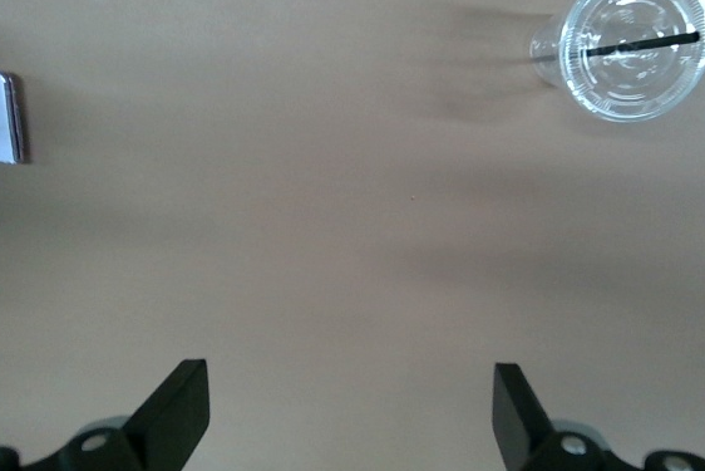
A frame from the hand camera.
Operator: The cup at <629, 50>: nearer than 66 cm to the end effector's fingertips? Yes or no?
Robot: yes
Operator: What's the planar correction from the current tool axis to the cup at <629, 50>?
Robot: 16.9 cm to the right and 13.7 cm up
